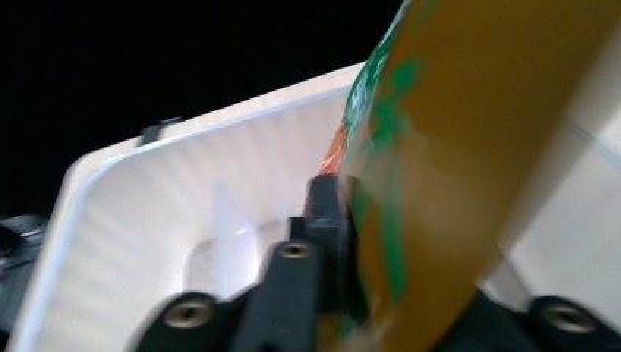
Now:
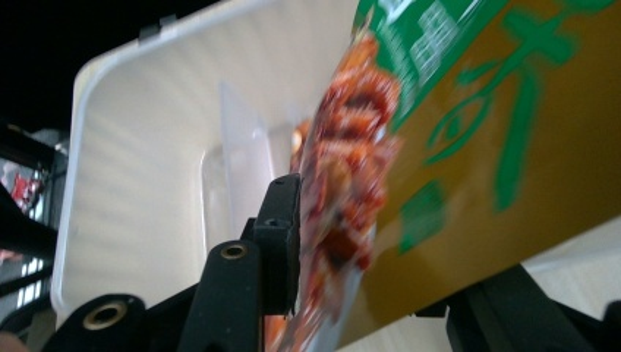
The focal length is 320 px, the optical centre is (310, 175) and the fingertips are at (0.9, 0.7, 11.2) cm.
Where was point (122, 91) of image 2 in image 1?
[119, 184]
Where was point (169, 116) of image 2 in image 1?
[161, 210]
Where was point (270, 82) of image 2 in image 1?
[262, 180]
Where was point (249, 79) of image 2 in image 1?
[243, 177]
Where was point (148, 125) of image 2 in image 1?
[140, 218]
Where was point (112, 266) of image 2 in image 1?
out of view
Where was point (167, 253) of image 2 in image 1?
out of view
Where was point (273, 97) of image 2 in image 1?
[263, 194]
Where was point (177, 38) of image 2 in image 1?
[180, 138]
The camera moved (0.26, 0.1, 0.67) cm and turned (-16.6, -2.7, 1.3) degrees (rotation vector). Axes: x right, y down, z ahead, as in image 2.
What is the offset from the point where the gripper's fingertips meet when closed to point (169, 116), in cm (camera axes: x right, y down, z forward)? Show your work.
In image 1: (161, 210)
Lens distortion: small
Without the rotation = (161, 210) rotated by (16.6, 2.7, -1.3) degrees = (178, 120)
Shift in x = 178 − 169 = 9 px, too small to triangulate
Depth ≈ 19.2 cm
Right of the camera = (x − centre x) × depth ÷ focal length = (169 − 310) × 19.2 ÷ 320 = -8.5 cm
Down from the camera = (y − centre y) × depth ÷ focal length = (116 − 175) × 19.2 ÷ 320 = -3.5 cm
From the fingertips = (right, down, depth) − fingertips = (-8.5, -3.5, 19.2) − (0.9, 0.7, 11.2) = (-9.4, -4.2, 8.0) cm
Between the fingers? no
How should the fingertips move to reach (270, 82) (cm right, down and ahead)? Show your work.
In image 1: (262, 180)
Lens distortion: small
Without the rotation = (262, 180) rotated by (16.6, 2.7, -1.3) degrees = (275, 86)
Shift in x = 275 − 270 = 5 px, too small to triangulate
Depth ≈ 19.2 cm
Right of the camera = (x − centre x) × depth ÷ focal length = (270 − 310) × 19.2 ÷ 320 = -2.4 cm
Down from the camera = (y − centre y) × depth ÷ focal length = (82 − 175) × 19.2 ÷ 320 = -5.6 cm
From the fingertips = (right, down, depth) − fingertips = (-2.4, -5.6, 19.2) − (0.9, 0.7, 11.2) = (-3.3, -6.3, 8.0) cm
Between the fingers? no
